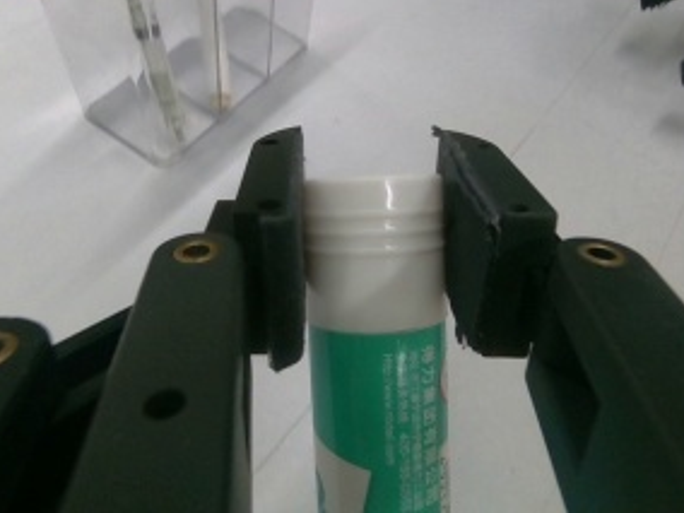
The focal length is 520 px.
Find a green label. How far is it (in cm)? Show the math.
Location: (379, 372)
Edges: (315, 421), (445, 418)
Size in pixels = √((445 − 315)² + (421 − 418)²) = 130 px
Real size ≈ 2.6 cm
Distance from the camera = focal length × real size / size in pixels = 520 × 2.6 / 130 = 10.4 cm
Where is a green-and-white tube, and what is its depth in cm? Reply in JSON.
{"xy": [374, 239], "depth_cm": 9.9}
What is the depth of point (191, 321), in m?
0.065
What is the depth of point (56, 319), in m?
0.211
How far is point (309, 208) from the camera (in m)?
0.101
